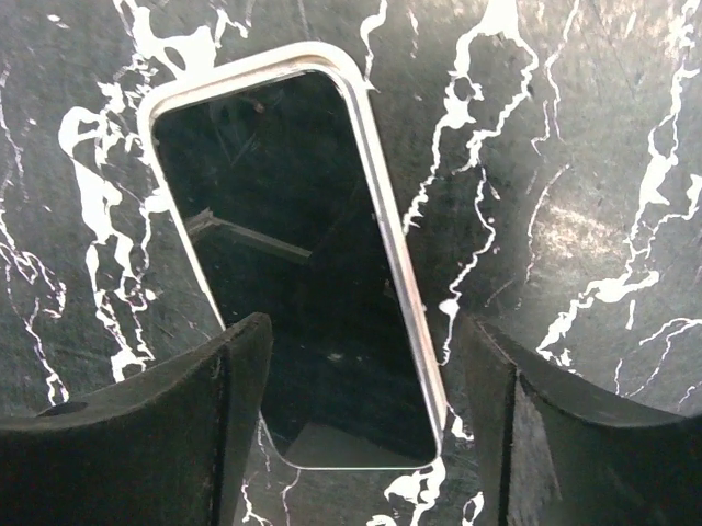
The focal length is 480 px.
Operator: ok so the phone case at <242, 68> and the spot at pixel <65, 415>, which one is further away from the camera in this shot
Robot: the phone case at <242, 68>
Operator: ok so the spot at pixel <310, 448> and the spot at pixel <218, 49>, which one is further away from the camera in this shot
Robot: the spot at pixel <310, 448>
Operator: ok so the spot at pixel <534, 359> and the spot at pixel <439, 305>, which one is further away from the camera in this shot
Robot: the spot at pixel <439, 305>
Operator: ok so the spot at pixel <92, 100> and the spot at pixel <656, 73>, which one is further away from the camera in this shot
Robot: the spot at pixel <92, 100>
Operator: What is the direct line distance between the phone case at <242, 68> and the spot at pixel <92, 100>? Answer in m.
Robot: 0.059 meters
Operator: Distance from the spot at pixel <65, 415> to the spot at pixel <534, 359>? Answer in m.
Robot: 0.086 meters
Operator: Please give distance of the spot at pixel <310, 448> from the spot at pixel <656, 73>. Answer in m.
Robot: 0.188 meters
